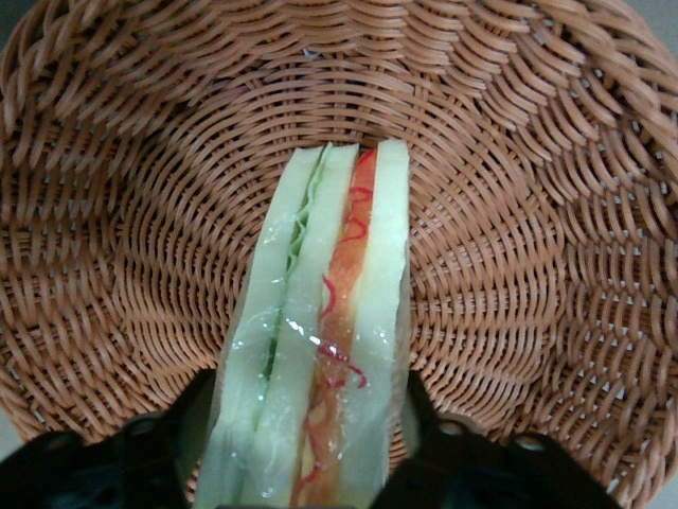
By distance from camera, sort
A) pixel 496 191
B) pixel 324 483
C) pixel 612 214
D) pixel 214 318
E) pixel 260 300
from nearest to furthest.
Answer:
pixel 324 483 < pixel 260 300 < pixel 612 214 < pixel 496 191 < pixel 214 318

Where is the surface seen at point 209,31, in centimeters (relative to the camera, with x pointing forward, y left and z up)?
(14.9, 4.9, 8.4)

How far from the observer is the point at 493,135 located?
0.165m

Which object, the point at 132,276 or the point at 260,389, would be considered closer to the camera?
the point at 260,389

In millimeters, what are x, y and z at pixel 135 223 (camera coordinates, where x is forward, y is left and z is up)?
(193, 98, 17)

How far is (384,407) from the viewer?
0.367 feet

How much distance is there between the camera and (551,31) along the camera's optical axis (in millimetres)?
122

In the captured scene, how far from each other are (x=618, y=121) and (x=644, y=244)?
0.046 meters

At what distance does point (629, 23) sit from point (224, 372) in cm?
15.3

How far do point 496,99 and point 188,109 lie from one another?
4.96 inches

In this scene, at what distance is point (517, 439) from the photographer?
0.104 metres

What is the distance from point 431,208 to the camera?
0.571 feet

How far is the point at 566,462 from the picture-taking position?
95 mm

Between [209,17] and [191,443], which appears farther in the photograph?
[209,17]

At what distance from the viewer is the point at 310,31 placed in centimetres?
15.4

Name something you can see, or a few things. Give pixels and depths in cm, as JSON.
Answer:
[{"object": "sandwich", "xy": [318, 339], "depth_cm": 11.8}]

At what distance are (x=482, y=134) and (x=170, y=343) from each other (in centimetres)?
17.9

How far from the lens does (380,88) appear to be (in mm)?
166
